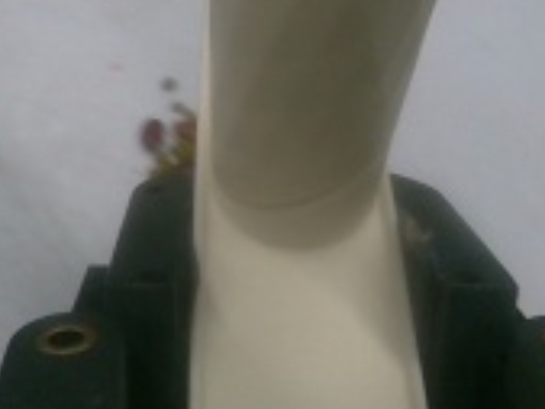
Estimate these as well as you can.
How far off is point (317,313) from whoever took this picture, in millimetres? It's about 87mm away.
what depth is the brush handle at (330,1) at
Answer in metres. It's about 0.072m away.
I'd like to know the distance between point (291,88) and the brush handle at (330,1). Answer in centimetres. It's about 1.3cm.
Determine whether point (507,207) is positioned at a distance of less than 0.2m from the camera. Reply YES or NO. NO
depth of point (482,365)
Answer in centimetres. Somewhere near 8.1cm.
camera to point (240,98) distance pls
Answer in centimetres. Approximately 8.6cm.
